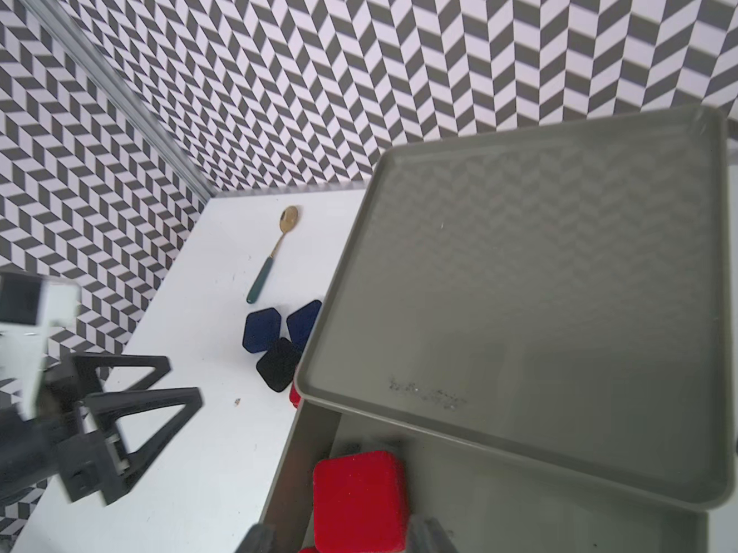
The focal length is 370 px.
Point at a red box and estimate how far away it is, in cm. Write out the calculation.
Pixel: (359, 483)
Opposite edges: (313, 507), (406, 500)
Size in pixels = √((406 - 313)² + (507 - 500)²) = 93 px
Physical size ≈ 5.7 cm
Distance from the camera = focal length × physical size / size in pixels = 370 × 5.7 / 93 = 22.7 cm
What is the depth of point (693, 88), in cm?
33.4
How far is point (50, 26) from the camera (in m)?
0.562
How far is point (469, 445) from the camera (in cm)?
17.1
